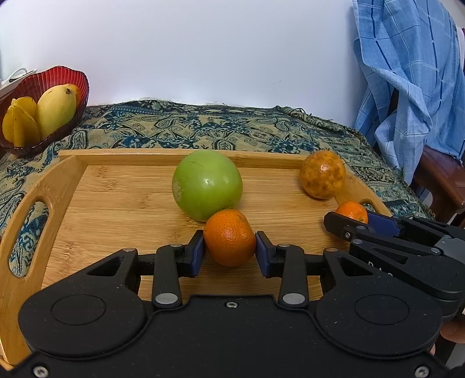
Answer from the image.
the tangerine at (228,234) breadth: 3 centimetres
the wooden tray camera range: 19 centimetres
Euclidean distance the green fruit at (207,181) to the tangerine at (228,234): 4 centimetres
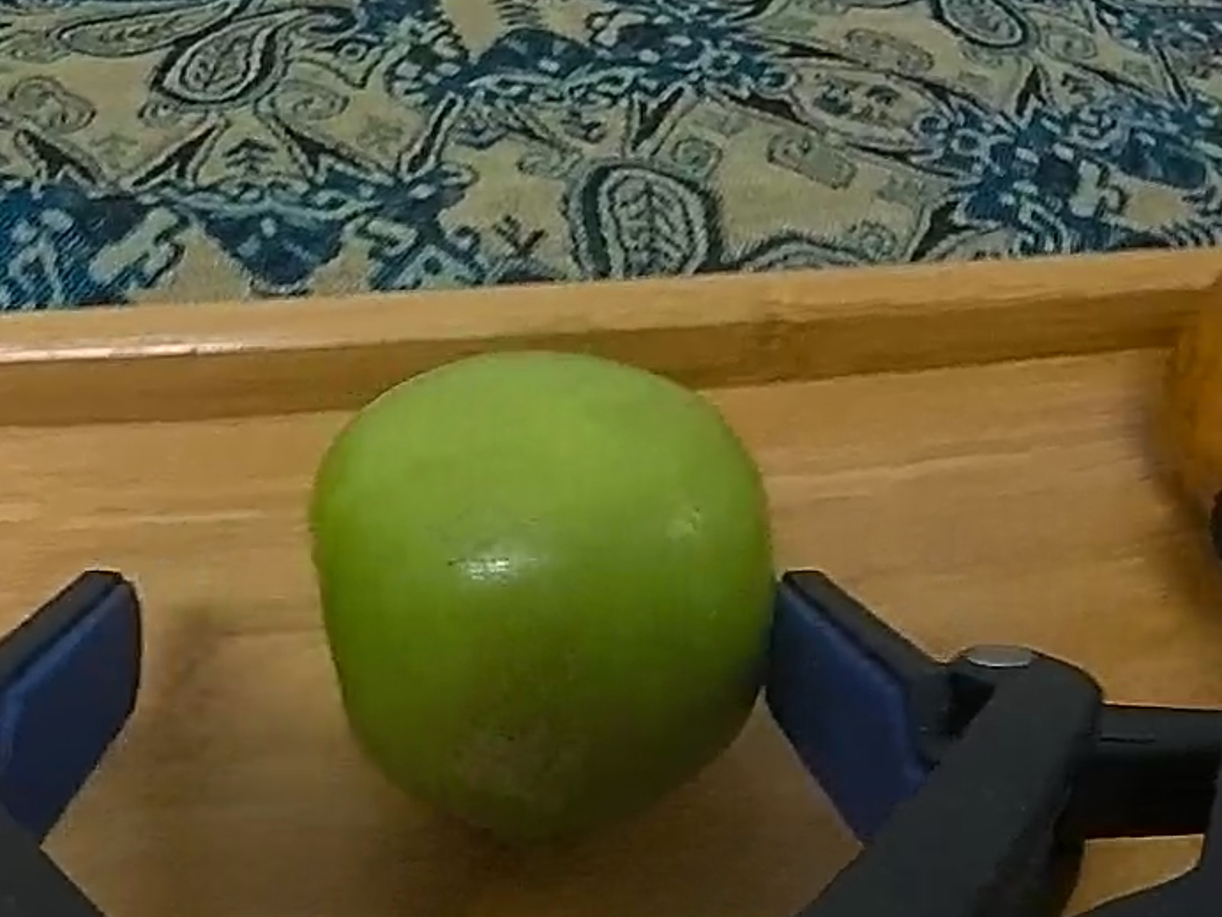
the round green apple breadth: 5 centimetres
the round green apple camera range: 13 centimetres
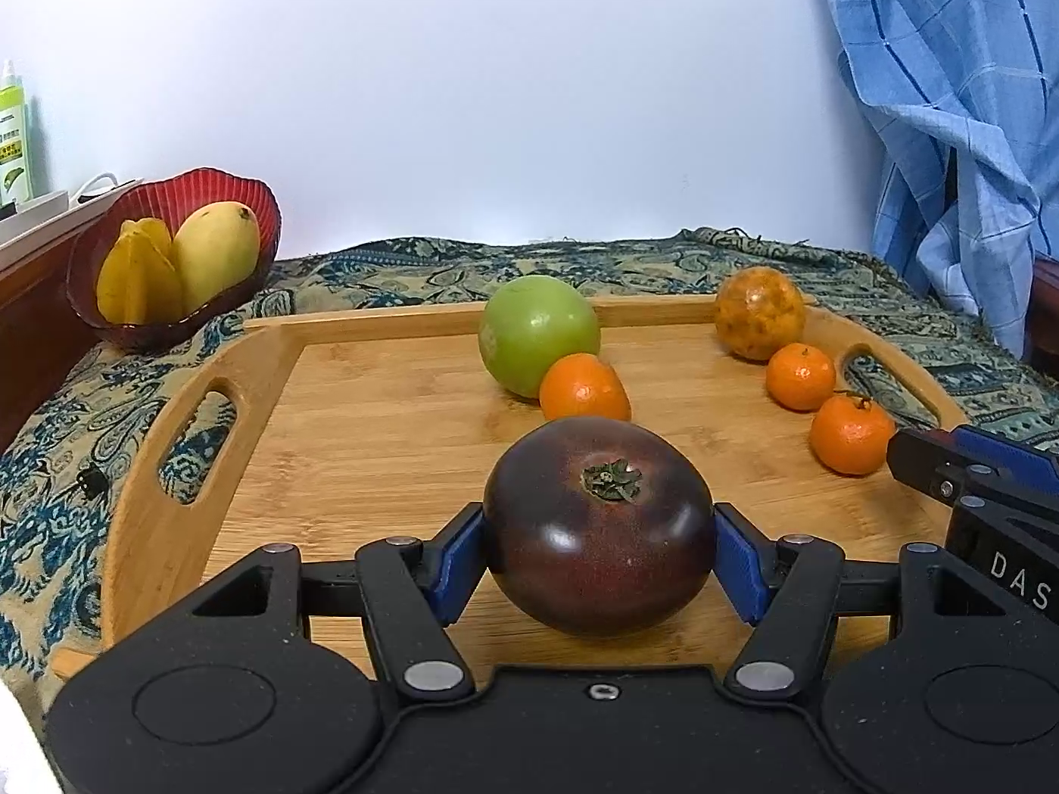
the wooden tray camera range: 26 centimetres
